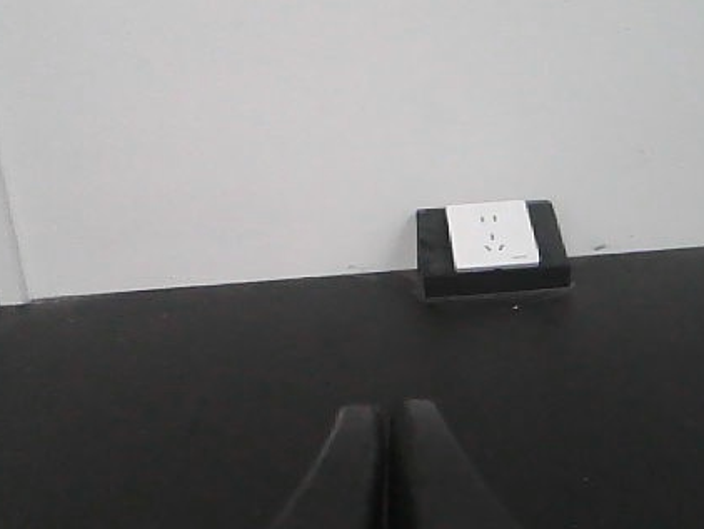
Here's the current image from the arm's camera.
In camera coordinates, the wall socket @ (489, 247) has a depth of 82.4 cm.
Seen from the camera, pixel (162, 503) lies at a depth of 51.2 cm.
Pixel (162, 503) and pixel (568, 85) are 56.9 cm apart.
A string stretched from the wall socket @ (489, 247) to pixel (664, 154) would measure 22.0 cm.
From the viewpoint of this photo, pixel (287, 95) is 83.1 cm away.
The real-world distance between pixel (144, 451) and pixel (491, 384) is approximately 25.5 cm.
Out of pixel (421, 27) and pixel (491, 384), the one further from the camera is pixel (421, 27).
